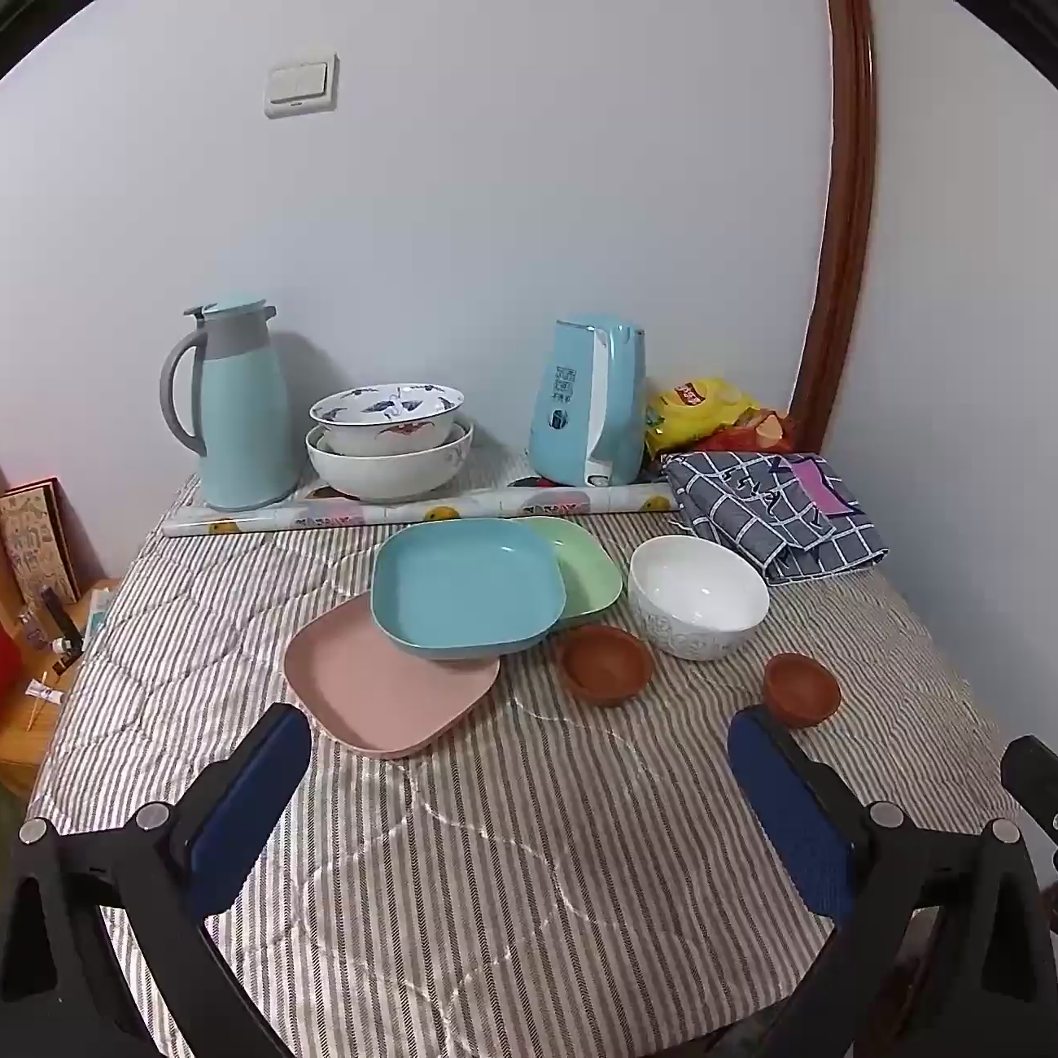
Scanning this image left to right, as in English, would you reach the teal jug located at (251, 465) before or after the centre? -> before
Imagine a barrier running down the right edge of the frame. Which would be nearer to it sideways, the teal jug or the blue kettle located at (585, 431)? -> the blue kettle
